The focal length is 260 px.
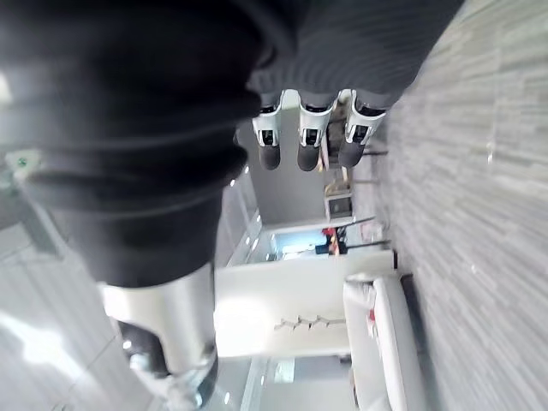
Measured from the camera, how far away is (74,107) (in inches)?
3.91

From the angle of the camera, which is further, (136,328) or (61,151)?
(136,328)

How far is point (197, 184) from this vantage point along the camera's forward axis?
0.419 ft

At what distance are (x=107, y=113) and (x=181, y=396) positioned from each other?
23.6 cm

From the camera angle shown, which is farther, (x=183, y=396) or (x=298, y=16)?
(x=183, y=396)

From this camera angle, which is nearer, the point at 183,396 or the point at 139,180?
the point at 139,180

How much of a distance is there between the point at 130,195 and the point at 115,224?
0.025 metres

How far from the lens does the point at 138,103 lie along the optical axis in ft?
0.312

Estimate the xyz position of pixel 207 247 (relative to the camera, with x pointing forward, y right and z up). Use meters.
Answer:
(0.168, -0.038, -0.021)

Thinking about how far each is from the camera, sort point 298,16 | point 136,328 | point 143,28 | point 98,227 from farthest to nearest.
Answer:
point 136,328
point 98,227
point 143,28
point 298,16

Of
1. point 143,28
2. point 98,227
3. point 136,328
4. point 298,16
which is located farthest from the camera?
point 136,328

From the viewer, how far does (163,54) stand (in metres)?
0.086

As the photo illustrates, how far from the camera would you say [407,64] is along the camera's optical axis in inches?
4.88

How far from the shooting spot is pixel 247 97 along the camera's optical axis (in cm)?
12.2

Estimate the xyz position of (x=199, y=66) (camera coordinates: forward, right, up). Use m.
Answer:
(0.105, -0.027, 0.060)

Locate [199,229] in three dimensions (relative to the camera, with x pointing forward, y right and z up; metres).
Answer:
(0.153, -0.040, -0.009)

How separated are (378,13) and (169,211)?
12.4 cm

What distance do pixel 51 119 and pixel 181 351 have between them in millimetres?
173

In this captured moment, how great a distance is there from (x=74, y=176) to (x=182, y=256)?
0.225ft

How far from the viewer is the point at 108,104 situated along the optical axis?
3.74 inches

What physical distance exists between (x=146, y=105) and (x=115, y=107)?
11 mm

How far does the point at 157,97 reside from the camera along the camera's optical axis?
0.326 feet

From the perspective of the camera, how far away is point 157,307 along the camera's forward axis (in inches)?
6.91
